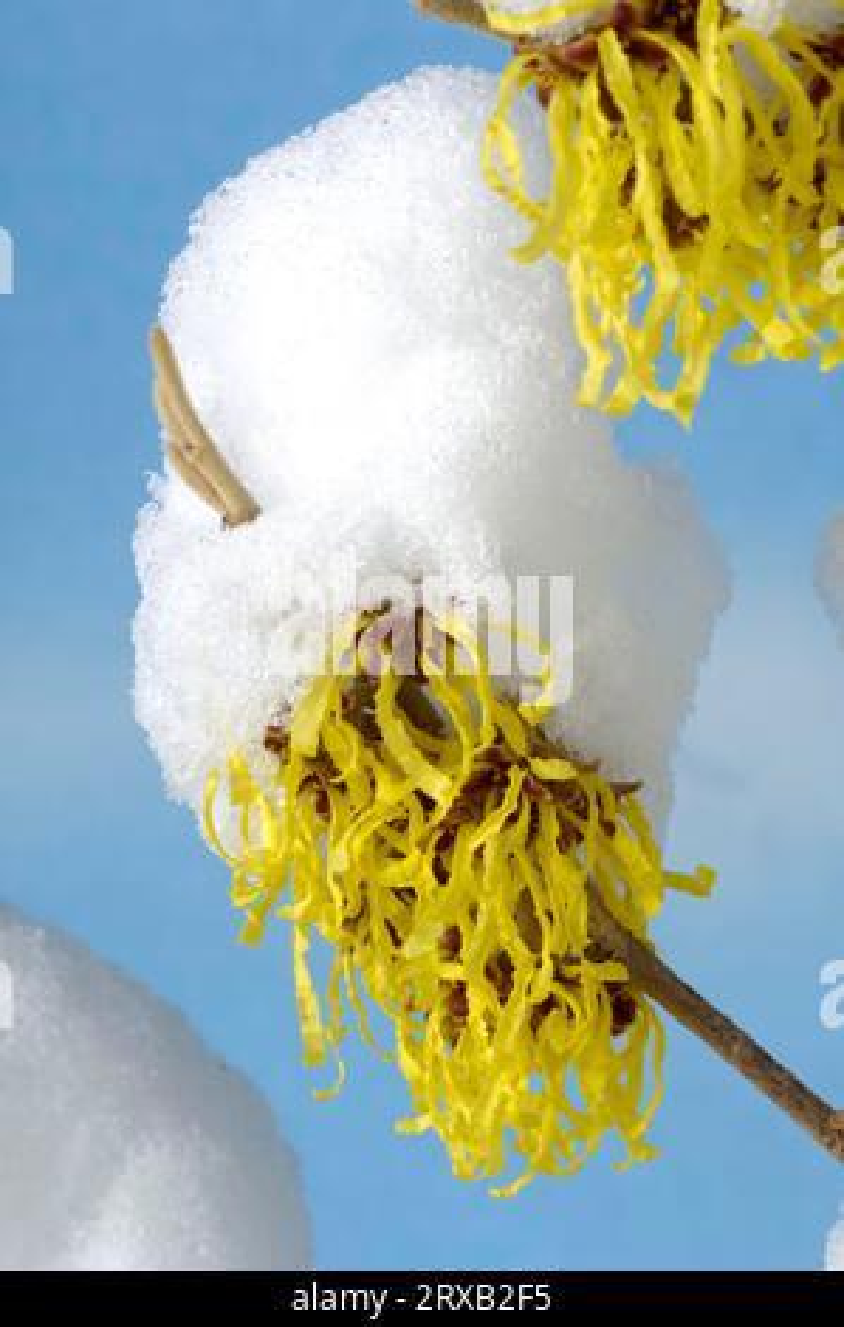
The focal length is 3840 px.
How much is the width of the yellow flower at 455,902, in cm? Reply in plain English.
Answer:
The yellow flower at 455,902 is roughly 2.6 centimetres across.
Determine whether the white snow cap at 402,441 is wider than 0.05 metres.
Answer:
nope
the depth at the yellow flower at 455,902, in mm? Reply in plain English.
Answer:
Relative to the camera, the yellow flower at 455,902 sits at a depth of 252 millimetres.
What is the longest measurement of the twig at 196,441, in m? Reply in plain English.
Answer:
Along its longest axis, the twig at 196,441 measures 0.014 metres.
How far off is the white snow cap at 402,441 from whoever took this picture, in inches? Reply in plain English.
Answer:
From the lens, the white snow cap at 402,441 is about 10.0 inches away.
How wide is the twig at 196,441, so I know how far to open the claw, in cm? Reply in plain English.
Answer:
Measured across, the twig at 196,441 comes to 0.3 centimetres.
